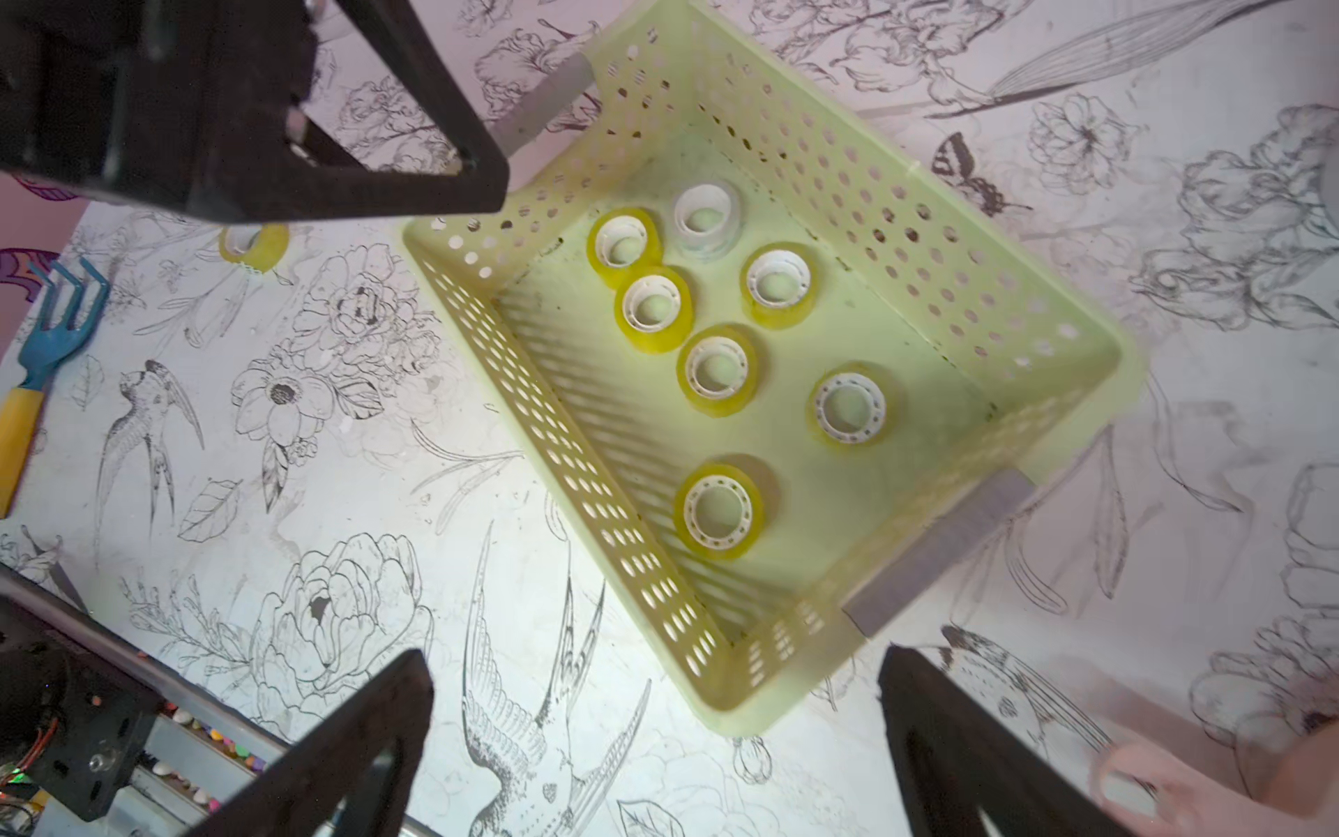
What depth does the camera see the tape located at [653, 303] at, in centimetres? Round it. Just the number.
31
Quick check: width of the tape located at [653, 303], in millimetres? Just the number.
48
